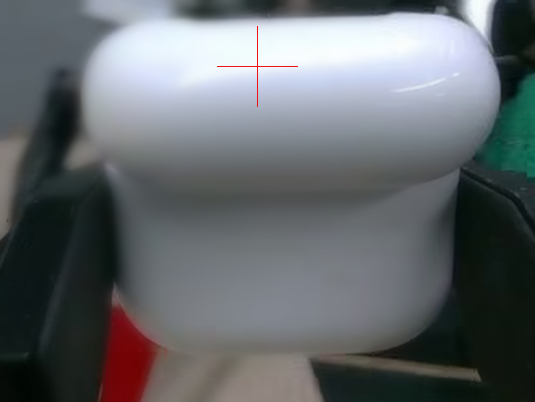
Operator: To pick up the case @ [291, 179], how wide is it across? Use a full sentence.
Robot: The span of the case @ [291, 179] from edge to edge is 4.8 cm.
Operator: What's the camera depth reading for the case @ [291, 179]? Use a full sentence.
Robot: The distance from the camera to the case @ [291, 179] is 8.0 cm.
